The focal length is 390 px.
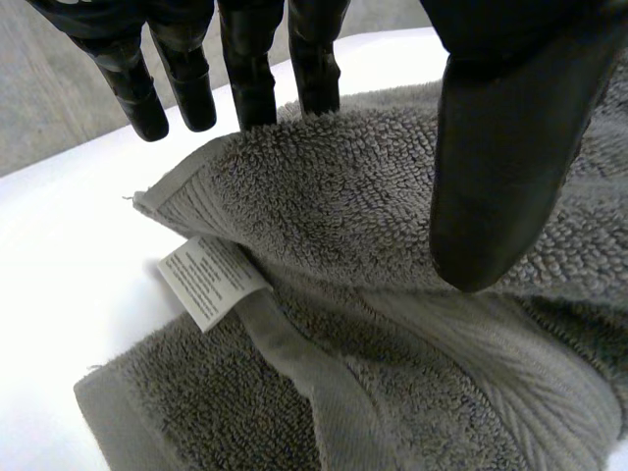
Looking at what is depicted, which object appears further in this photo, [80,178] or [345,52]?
[345,52]

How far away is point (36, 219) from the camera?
0.39 m

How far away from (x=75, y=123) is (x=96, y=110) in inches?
1.51

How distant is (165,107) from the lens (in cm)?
67.6

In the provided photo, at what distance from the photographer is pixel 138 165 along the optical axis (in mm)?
470

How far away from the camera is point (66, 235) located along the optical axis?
349 millimetres

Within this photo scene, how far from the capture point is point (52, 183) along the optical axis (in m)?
0.47

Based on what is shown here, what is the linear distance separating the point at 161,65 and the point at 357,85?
0.34m

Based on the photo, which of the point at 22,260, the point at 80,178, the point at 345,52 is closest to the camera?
the point at 22,260

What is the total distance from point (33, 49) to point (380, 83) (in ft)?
1.64

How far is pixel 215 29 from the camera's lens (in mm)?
696

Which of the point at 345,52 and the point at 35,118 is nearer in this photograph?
the point at 35,118

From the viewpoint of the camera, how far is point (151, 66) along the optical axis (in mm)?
641

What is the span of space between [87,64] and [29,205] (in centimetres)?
27.8

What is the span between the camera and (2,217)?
1.355ft

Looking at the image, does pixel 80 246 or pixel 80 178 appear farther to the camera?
pixel 80 178

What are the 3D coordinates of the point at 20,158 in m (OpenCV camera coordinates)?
(-0.429, -0.117, 0.555)

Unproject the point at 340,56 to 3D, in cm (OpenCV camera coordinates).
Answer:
(5.1, -36.8, 77.4)

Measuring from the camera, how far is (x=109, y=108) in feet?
2.03

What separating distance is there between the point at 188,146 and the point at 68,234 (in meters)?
0.19

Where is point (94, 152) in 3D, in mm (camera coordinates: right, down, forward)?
(-315, -123, 547)

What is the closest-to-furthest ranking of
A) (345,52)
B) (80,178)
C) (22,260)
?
(22,260), (80,178), (345,52)

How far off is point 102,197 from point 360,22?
802 millimetres
